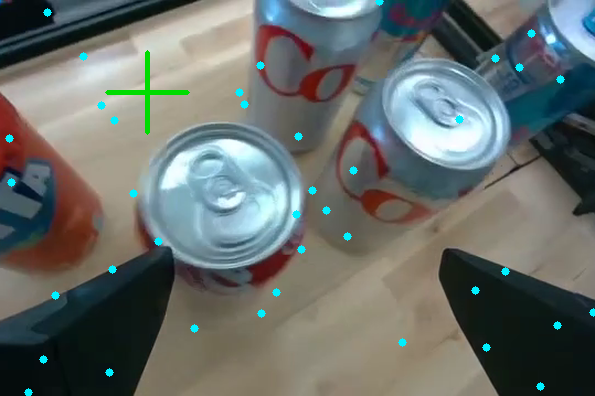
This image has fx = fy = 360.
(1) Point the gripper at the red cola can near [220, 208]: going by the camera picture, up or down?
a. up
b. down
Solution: a
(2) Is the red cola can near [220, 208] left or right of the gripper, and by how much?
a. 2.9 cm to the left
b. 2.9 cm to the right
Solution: a
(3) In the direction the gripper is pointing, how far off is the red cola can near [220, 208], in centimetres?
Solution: 1.9 cm
